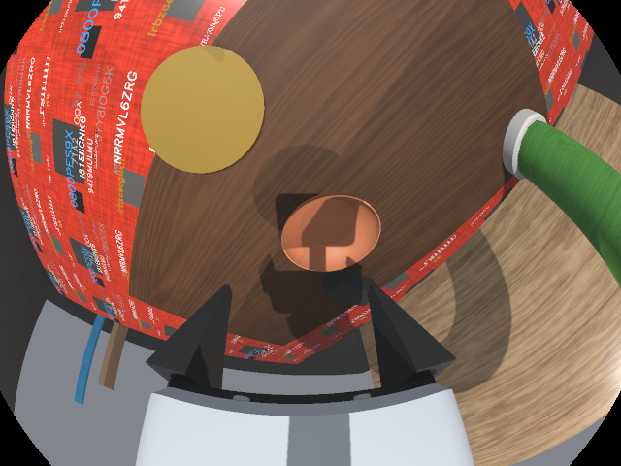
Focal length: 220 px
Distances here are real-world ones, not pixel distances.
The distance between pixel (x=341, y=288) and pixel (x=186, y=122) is 8.9 inches.
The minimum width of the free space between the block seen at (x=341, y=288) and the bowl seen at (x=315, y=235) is 1.0 inches.
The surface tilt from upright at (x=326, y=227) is 90 degrees.
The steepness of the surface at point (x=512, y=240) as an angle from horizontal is 90 degrees.
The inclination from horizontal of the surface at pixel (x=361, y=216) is 39 degrees.
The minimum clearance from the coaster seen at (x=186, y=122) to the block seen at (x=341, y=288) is 6.4 inches.
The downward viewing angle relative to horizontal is 48 degrees.
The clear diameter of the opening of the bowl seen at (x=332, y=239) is 3.4 inches.
